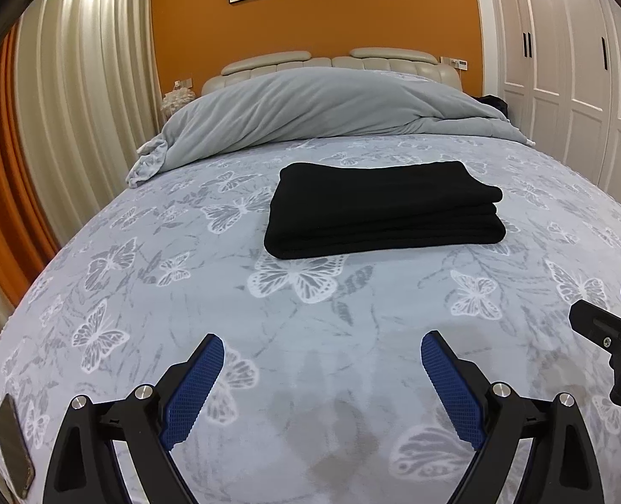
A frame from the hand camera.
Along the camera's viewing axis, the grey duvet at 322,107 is 0.78 m out.
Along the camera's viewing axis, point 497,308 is 0.21 m out.
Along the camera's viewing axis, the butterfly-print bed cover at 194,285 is 0.29 m out.
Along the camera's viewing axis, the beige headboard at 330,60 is 1.46 m out.
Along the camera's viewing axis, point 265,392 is 0.18 m out.
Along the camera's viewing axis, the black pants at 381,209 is 0.29 m out.
